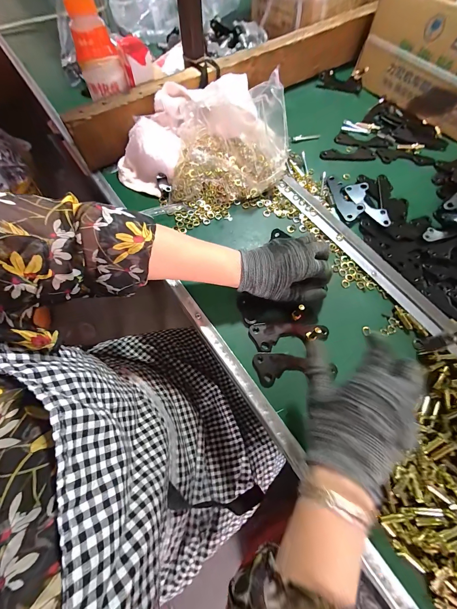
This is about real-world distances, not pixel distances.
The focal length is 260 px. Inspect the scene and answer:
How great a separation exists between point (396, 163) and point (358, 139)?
3.66 inches

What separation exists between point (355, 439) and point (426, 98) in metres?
0.711

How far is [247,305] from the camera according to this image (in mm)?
382

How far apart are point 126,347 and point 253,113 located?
18.00 inches

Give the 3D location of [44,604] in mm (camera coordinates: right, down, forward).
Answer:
(-96, 156, 133)

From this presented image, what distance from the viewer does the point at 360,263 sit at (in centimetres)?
41.6

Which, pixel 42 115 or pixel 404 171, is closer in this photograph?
pixel 404 171

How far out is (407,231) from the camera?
0.442m

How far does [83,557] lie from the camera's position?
0.489 ft

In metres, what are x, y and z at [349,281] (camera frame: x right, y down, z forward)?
(0.192, -0.036, 0.405)

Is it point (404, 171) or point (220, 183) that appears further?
point (404, 171)

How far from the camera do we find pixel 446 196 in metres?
0.479

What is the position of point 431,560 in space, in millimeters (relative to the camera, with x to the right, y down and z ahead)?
(210, 265, 264)

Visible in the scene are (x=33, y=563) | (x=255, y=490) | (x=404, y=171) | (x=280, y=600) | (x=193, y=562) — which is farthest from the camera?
(x=404, y=171)

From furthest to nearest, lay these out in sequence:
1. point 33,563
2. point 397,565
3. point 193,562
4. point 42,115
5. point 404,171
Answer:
point 42,115 > point 404,171 > point 193,562 > point 397,565 > point 33,563

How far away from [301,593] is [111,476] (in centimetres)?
16.2

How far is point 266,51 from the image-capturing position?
0.502 metres

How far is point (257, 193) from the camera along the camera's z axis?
0.458 meters

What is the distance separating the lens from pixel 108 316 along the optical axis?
4.049 ft

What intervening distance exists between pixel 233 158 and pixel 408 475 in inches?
20.69

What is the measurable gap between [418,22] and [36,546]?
35.17 inches

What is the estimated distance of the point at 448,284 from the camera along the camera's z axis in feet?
1.339
